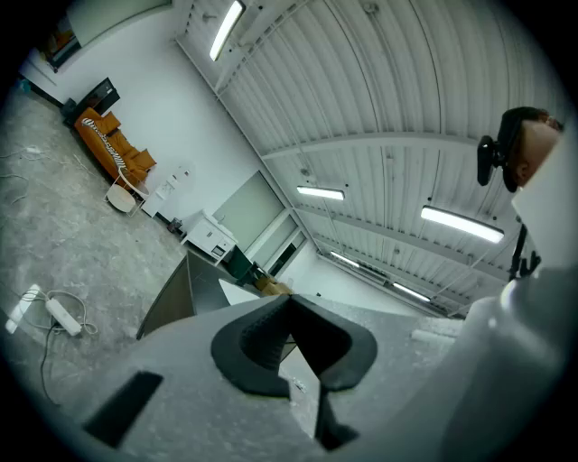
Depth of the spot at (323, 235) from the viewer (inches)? approx. 190.1 inches
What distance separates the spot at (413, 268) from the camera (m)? approx. 2.734 meters
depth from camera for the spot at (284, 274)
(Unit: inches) approx. 189.2 inches
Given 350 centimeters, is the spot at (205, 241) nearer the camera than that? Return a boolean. true
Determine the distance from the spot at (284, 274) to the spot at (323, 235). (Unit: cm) approx. 199.2 centimeters
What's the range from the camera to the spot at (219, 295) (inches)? approx. 20.1 inches
